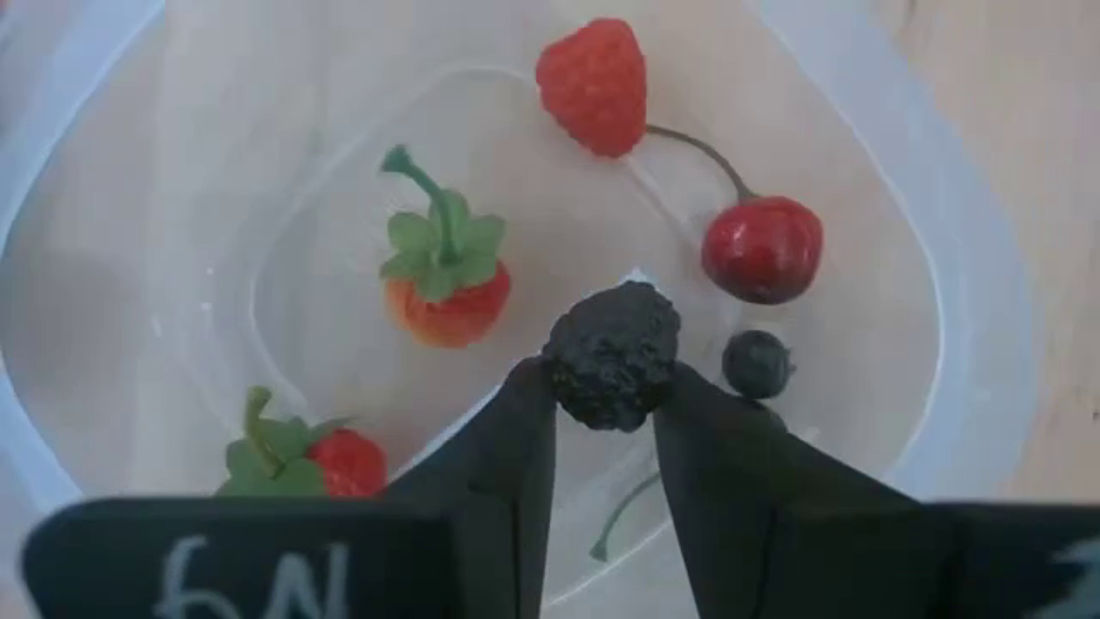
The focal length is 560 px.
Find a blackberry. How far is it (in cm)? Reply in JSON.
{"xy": [614, 355], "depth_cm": 9.7}
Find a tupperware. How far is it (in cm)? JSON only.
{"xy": [963, 310], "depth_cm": 13.7}
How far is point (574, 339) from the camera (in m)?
0.10
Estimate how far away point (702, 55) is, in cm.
13.7
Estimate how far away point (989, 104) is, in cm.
13.3
